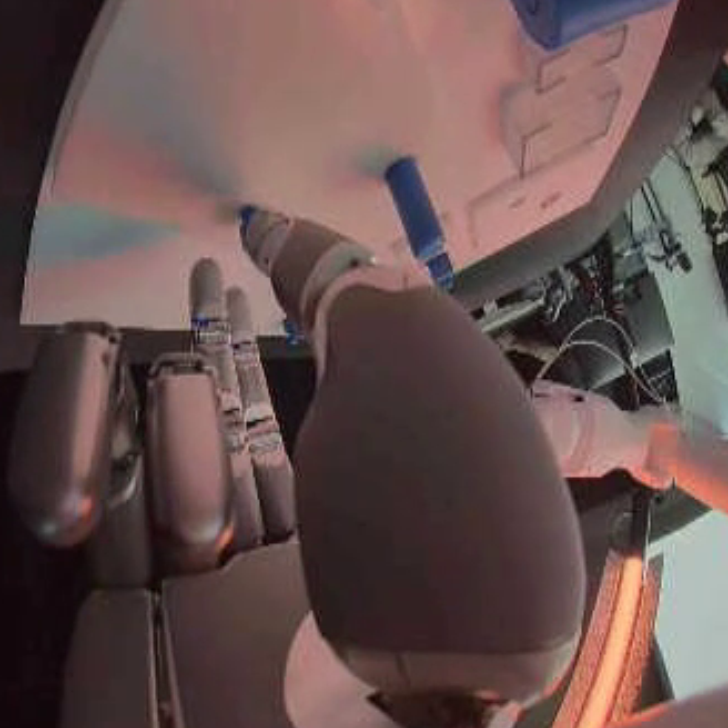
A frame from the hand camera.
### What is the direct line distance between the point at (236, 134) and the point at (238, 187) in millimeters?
26

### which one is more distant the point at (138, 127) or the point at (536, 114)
point at (536, 114)

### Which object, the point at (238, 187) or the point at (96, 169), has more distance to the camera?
point at (238, 187)

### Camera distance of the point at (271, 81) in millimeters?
79

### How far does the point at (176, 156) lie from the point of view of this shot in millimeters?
84

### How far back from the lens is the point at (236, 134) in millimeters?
90

